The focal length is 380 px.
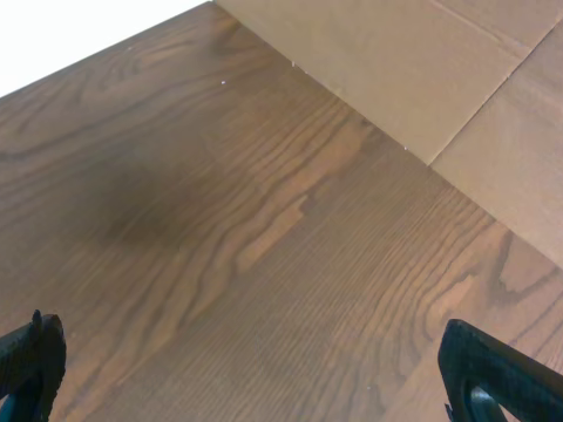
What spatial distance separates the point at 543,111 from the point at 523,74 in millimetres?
41

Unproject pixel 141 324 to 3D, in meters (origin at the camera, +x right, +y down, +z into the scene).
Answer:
(-0.128, 0.103, 0.338)

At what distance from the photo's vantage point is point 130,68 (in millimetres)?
485

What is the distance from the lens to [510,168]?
0.434 m

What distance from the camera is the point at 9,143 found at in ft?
1.302

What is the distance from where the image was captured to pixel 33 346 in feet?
0.258

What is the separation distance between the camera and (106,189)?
0.395 meters

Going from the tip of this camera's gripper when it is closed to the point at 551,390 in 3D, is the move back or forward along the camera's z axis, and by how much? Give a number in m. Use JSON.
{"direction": "back", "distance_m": 0.029}

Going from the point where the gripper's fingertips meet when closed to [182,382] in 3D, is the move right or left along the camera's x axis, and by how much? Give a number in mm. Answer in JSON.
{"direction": "left", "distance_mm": 78}

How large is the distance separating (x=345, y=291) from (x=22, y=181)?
0.357 metres

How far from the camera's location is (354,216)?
0.443 m

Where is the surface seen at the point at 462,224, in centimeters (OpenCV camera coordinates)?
(21.5, 1.6, 47.0)

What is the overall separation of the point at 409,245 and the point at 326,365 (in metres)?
0.168

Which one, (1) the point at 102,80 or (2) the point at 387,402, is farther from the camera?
(1) the point at 102,80

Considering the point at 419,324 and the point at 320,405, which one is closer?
the point at 320,405

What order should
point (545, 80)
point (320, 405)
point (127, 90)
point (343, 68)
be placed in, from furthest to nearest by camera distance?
1. point (343, 68)
2. point (127, 90)
3. point (545, 80)
4. point (320, 405)

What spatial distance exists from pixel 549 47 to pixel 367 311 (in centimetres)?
28.6

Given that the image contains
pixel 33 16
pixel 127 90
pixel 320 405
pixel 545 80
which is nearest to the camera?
pixel 320 405

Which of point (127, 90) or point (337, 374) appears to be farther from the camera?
point (127, 90)

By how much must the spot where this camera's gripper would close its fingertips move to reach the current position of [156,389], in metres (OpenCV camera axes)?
(-0.099, 0.118, 0.221)

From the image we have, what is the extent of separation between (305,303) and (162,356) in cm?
14.4

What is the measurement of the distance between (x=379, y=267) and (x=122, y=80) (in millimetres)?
389

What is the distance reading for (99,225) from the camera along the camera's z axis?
1.229ft

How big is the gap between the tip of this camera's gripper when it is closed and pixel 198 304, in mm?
278

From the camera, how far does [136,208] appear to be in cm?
39.2

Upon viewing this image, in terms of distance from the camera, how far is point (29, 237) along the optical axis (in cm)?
35.4

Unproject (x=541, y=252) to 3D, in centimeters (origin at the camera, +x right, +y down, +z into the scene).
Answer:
(30.6, 4.9, 47.3)
